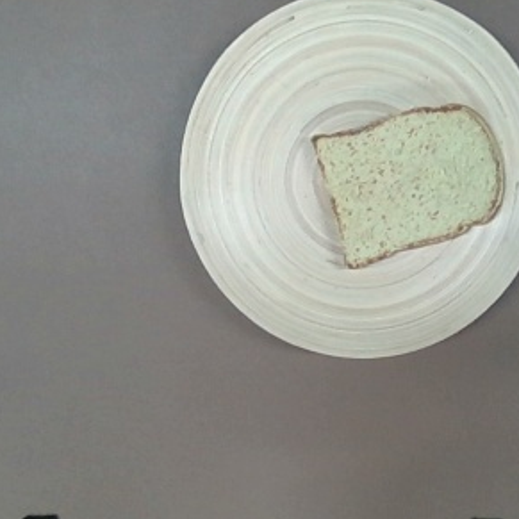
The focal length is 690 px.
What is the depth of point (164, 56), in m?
0.602
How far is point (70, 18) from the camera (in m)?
0.598
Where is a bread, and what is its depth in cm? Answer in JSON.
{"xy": [412, 179], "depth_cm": 57.8}
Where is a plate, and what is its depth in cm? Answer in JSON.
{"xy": [336, 59], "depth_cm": 57.2}
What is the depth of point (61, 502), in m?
0.692
